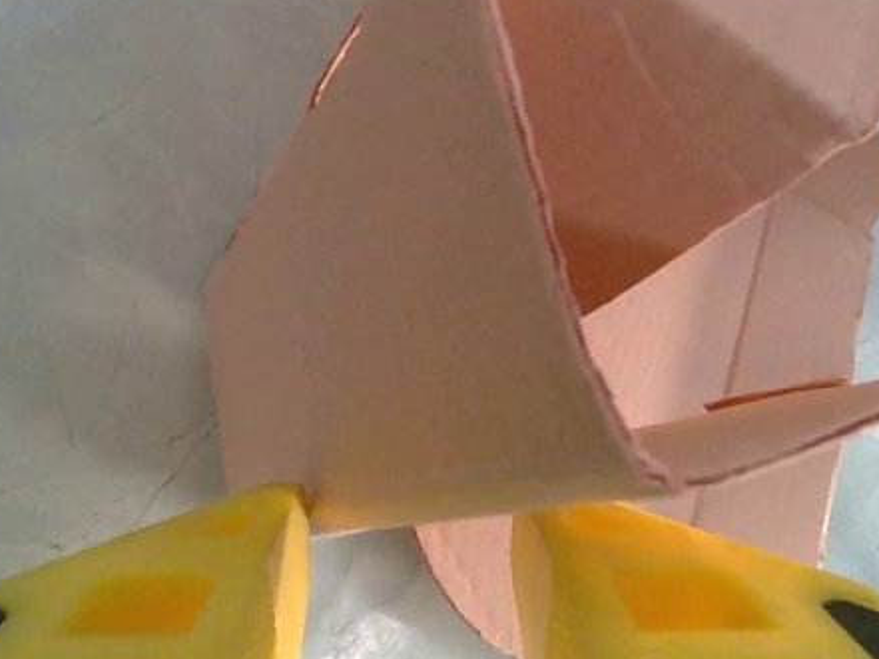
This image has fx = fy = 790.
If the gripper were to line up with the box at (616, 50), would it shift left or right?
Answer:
Easy: right.
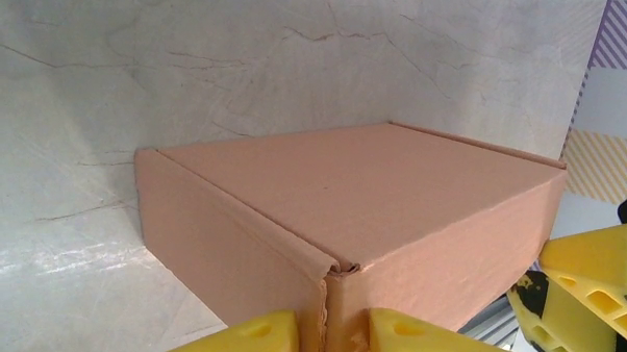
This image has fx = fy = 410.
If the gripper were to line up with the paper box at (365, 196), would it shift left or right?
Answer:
Easy: right.
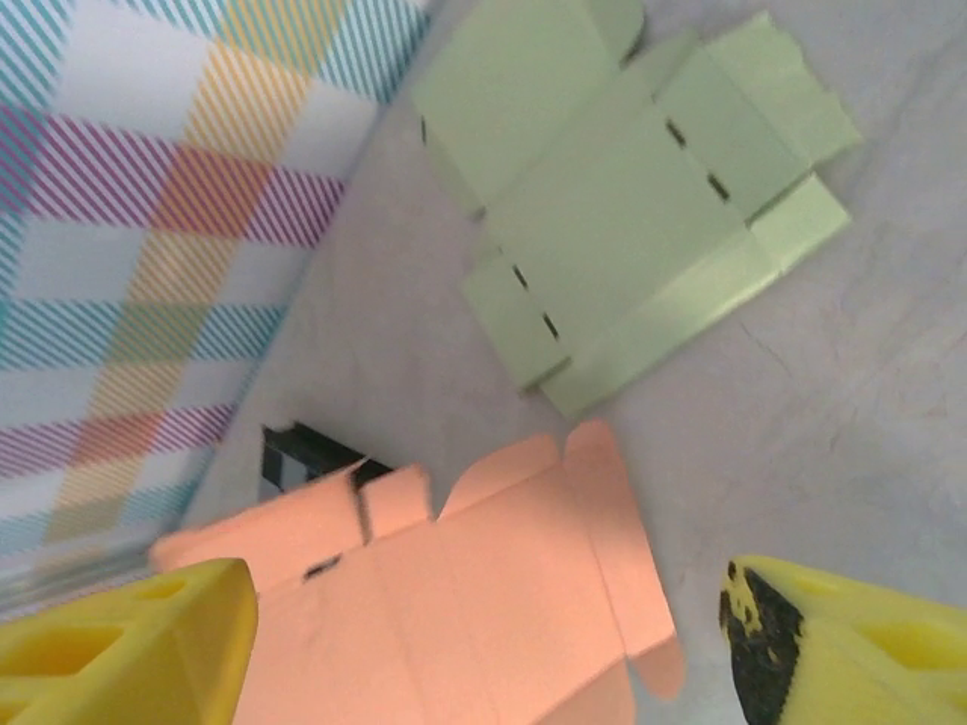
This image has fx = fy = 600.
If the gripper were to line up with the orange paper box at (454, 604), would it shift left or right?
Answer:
Easy: left.
